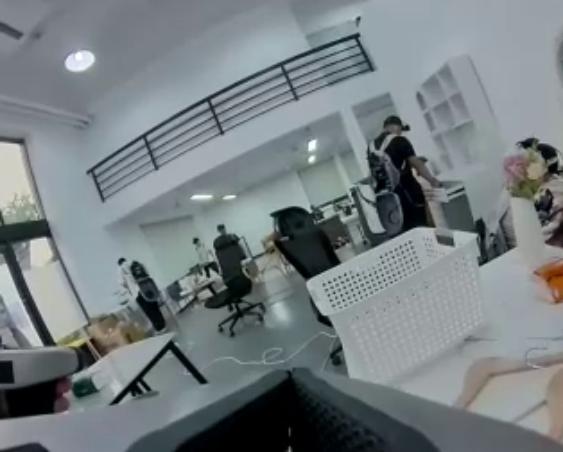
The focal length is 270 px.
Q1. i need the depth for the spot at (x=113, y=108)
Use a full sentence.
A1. The spot at (x=113, y=108) lies at roughly 5.11 meters from the camera.

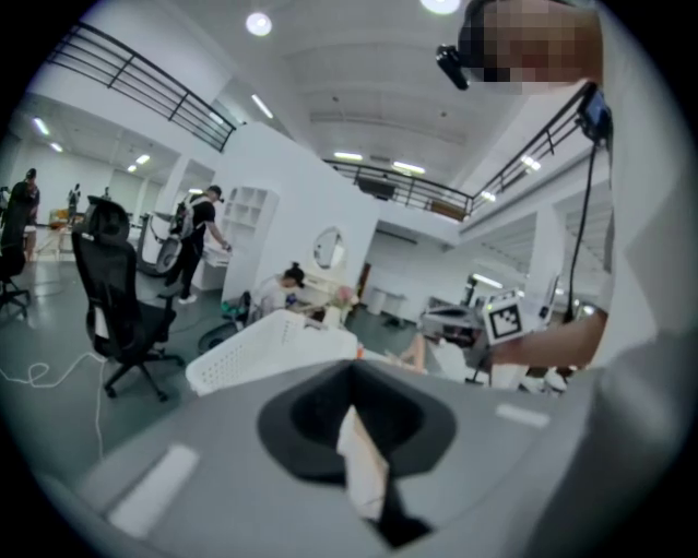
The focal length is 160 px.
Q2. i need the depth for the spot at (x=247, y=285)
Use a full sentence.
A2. The spot at (x=247, y=285) lies at roughly 2.45 meters from the camera.

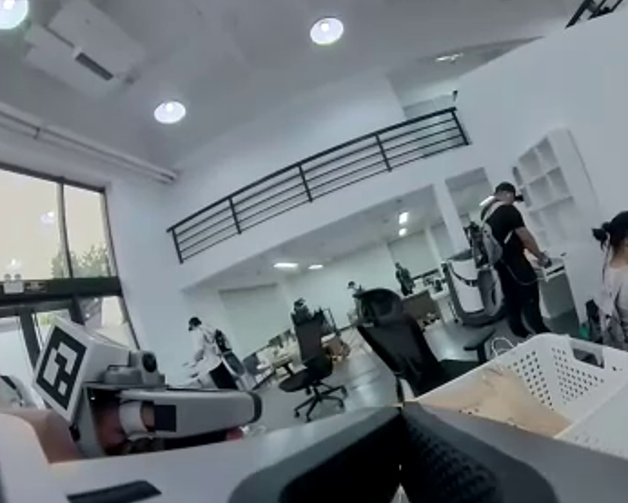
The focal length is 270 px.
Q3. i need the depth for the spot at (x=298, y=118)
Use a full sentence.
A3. The spot at (x=298, y=118) lies at roughly 5.23 meters from the camera.

